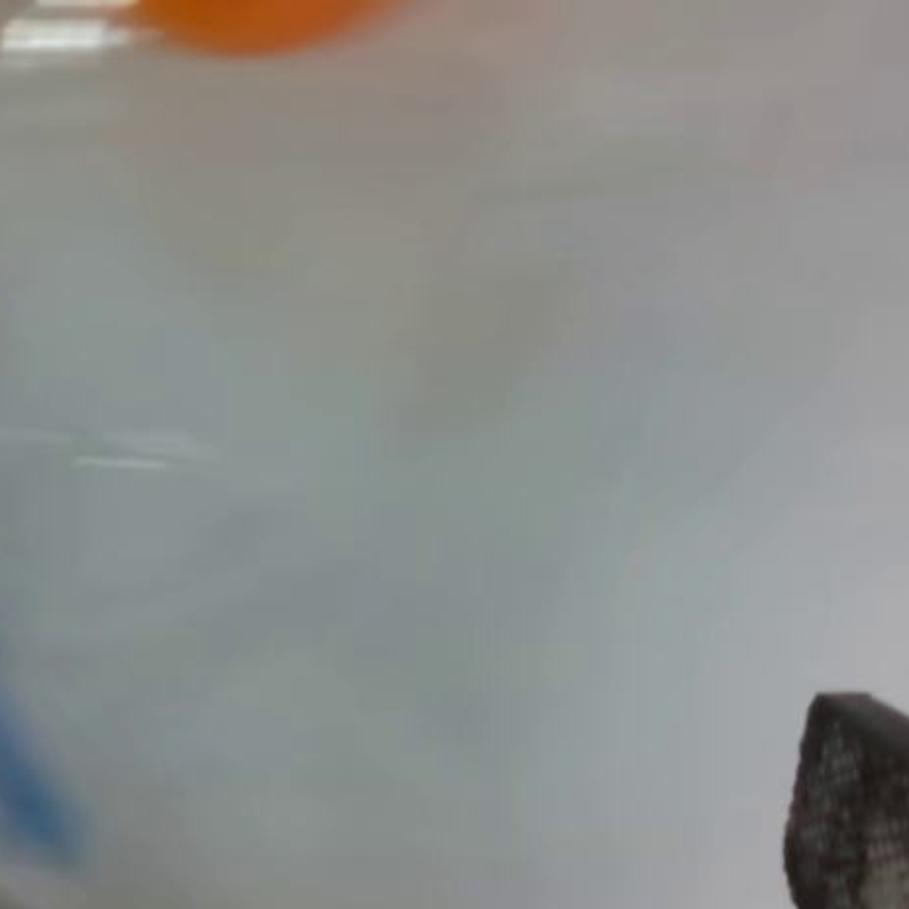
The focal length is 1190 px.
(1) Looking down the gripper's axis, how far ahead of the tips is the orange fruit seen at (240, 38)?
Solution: 0.180m
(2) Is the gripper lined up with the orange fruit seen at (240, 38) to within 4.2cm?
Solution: no
